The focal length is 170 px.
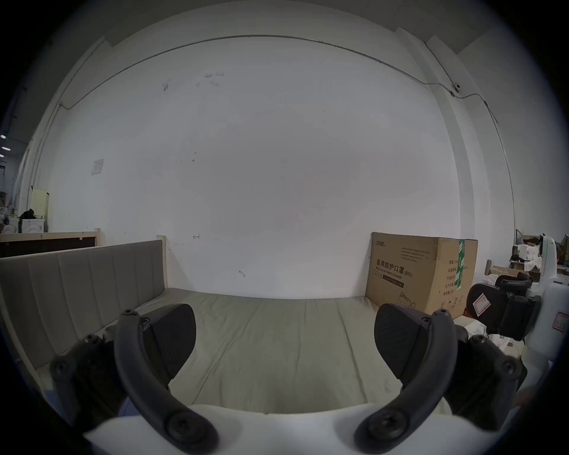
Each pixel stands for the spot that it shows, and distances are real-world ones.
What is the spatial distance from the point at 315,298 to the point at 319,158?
99.1 centimetres

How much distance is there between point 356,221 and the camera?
113.9 cm

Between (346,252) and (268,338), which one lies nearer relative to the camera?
(268,338)

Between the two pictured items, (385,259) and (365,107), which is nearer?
(385,259)

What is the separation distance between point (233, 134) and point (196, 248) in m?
0.84

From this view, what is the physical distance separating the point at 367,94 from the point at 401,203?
3.490 ft

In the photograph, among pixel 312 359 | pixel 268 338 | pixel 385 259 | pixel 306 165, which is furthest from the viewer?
pixel 306 165

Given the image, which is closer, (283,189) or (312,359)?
(312,359)

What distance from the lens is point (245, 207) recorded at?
3.537 feet

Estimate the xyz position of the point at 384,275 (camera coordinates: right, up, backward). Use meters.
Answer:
(0.654, -0.310, -0.956)

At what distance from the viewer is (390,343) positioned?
0.205 ft

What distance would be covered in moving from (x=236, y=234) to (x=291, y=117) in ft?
3.08

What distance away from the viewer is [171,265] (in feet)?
3.40

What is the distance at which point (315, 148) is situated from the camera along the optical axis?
1104 mm

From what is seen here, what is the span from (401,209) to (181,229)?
5.568 feet

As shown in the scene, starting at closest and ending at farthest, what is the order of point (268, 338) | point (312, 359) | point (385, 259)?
point (312, 359) < point (268, 338) < point (385, 259)

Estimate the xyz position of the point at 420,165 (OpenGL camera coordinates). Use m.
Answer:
(1.282, 0.597, -1.176)

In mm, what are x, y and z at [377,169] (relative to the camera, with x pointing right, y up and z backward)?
(721, 460, -1142)

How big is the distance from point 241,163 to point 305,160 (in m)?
0.44

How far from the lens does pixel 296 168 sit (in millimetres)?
1098

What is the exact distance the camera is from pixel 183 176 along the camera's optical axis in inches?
40.85

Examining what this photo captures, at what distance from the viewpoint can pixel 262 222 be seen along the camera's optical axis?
3.569 feet

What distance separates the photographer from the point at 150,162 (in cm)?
100.7
